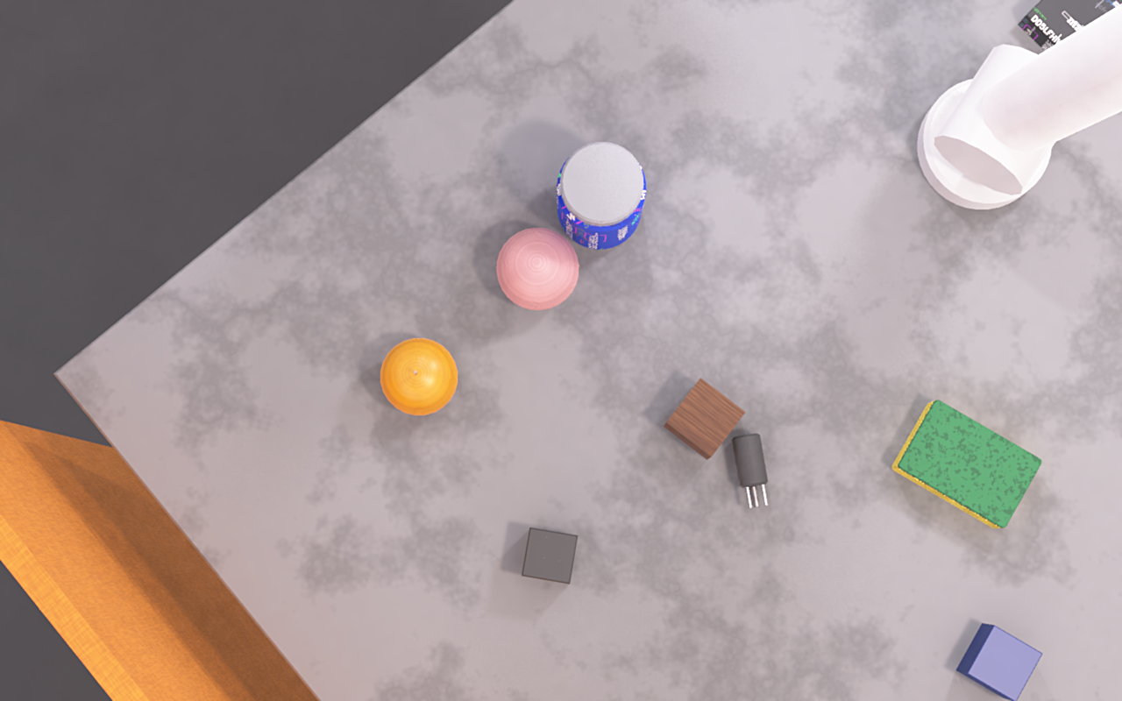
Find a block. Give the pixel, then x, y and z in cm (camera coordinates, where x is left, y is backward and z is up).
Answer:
(999, 662), at (-34.4, -145.3, -24.4)

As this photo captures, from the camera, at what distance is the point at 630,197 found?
4.680 ft

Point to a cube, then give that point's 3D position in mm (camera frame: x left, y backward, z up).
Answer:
[704, 419], at (-114, -1474, -55)

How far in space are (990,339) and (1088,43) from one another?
38.3cm

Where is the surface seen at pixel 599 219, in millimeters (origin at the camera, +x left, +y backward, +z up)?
(-29, -1425, 101)

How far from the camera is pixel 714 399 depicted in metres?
1.475

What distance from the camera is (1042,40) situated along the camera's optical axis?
153.9 cm

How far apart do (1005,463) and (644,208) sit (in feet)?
1.176

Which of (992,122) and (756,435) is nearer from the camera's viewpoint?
(992,122)

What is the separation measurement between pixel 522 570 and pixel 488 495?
0.077 meters

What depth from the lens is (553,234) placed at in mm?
1485

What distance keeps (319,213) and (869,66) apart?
47.6 centimetres

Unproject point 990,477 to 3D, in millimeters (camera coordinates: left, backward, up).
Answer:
(-343, -1479, -101)

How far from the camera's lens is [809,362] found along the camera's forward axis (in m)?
1.524

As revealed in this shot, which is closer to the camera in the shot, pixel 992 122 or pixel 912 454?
pixel 992 122

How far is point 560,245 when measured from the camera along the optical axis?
58.18 inches

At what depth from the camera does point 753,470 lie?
4.865 feet

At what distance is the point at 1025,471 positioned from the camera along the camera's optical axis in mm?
1480

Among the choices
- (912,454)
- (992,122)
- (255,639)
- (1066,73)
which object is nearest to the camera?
(1066,73)
